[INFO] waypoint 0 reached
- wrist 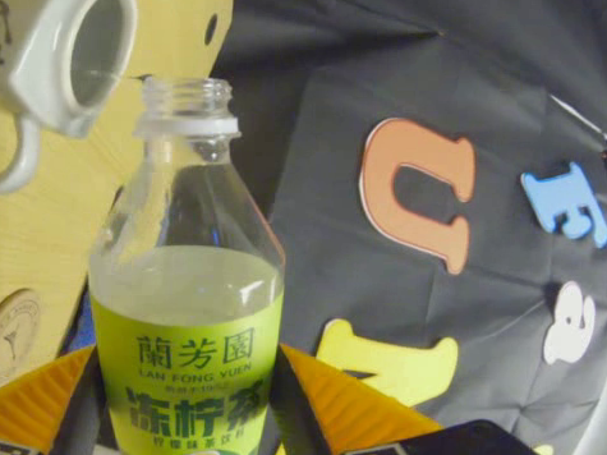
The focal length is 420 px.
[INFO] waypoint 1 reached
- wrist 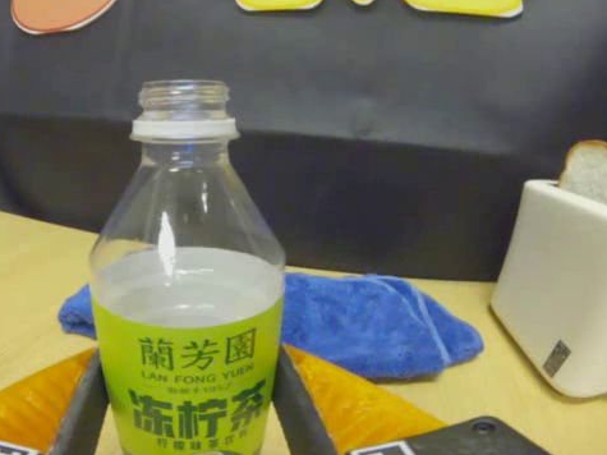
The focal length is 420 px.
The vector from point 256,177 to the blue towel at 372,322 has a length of 0.232 meters.
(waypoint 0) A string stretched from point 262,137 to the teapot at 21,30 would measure 0.654 meters.
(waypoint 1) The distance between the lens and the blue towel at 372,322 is 0.359 meters.
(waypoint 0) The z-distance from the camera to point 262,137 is 0.709 meters.
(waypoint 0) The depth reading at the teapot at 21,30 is 0.068 meters.
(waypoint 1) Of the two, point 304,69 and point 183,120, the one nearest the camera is point 183,120.
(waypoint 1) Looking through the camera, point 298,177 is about 0.462 meters away.
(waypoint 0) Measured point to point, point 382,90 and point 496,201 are 0.395 meters apart.
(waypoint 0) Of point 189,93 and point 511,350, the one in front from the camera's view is point 189,93.
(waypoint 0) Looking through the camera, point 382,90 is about 0.844 meters away.
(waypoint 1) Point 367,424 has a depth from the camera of 0.097 meters.
